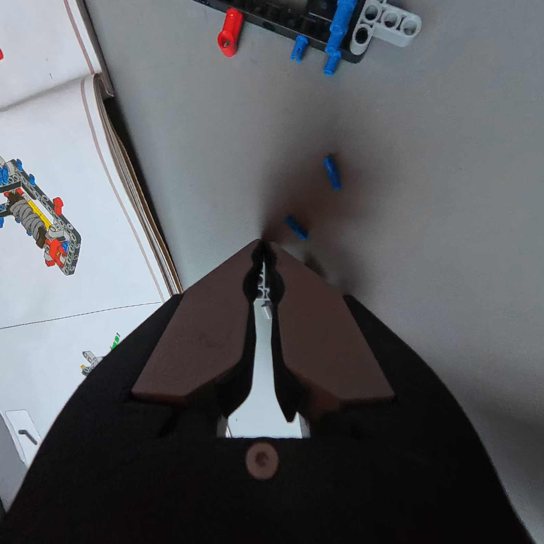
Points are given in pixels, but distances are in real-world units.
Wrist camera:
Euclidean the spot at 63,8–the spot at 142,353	0.178 m.
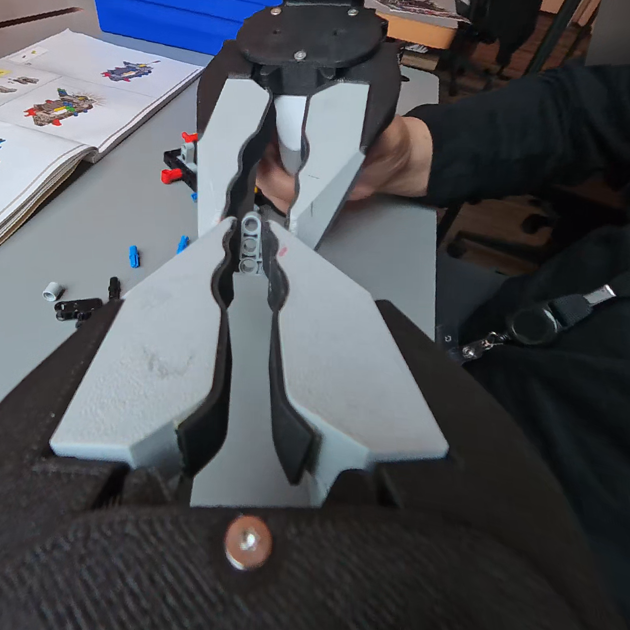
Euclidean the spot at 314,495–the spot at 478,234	1.502 m.
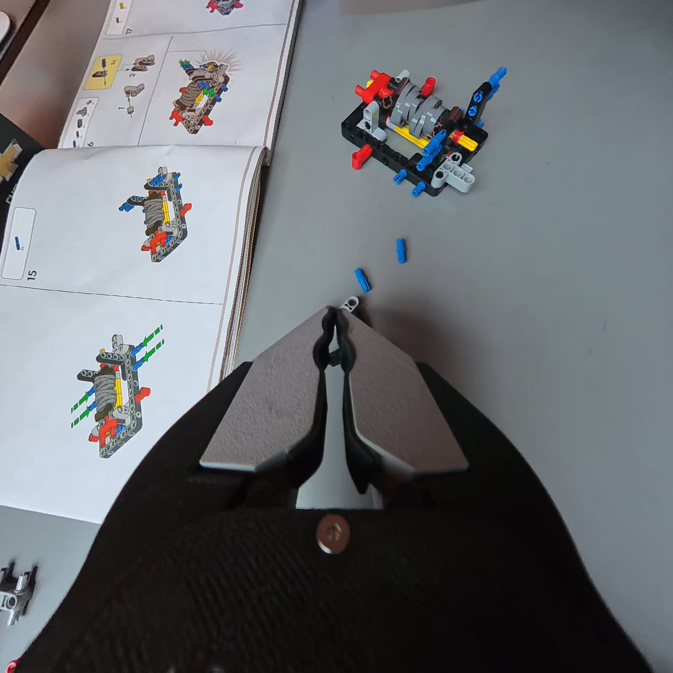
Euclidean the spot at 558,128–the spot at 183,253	0.275 m.
